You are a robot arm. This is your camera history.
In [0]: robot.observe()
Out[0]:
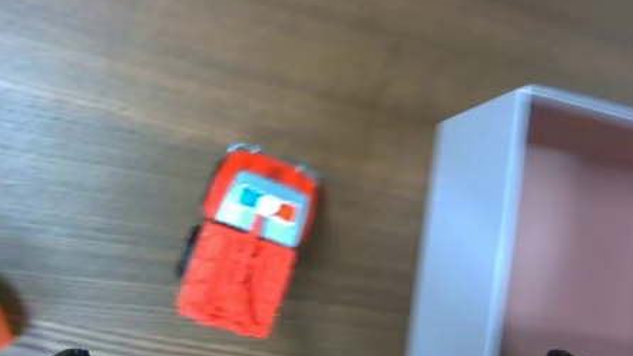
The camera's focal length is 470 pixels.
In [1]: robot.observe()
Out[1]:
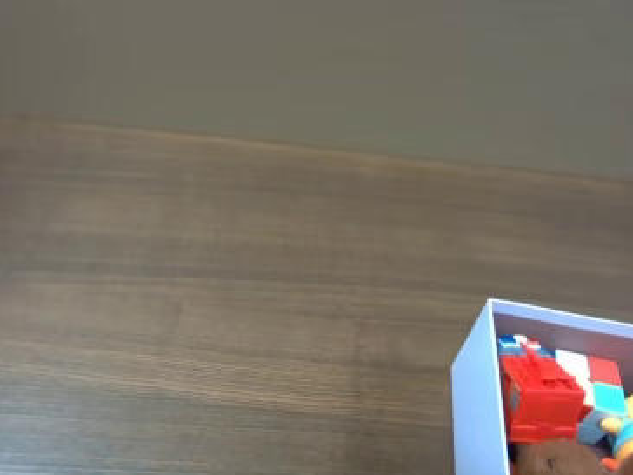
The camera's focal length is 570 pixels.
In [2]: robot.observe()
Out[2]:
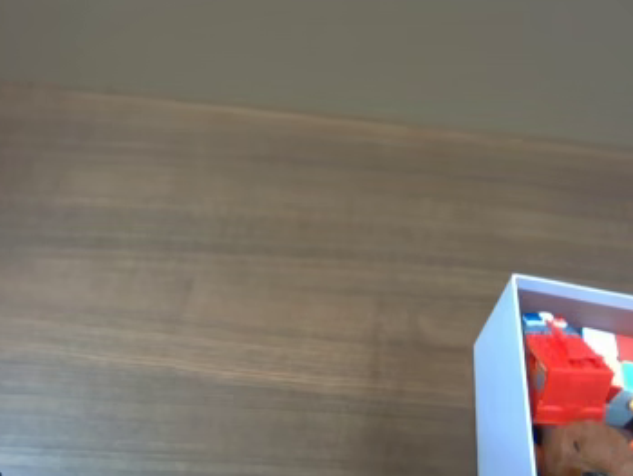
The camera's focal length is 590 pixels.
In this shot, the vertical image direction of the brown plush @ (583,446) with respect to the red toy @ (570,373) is down.
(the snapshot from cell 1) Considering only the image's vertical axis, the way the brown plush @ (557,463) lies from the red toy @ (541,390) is down.
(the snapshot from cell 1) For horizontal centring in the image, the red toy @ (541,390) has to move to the left.
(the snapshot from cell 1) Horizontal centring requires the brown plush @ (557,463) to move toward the left.
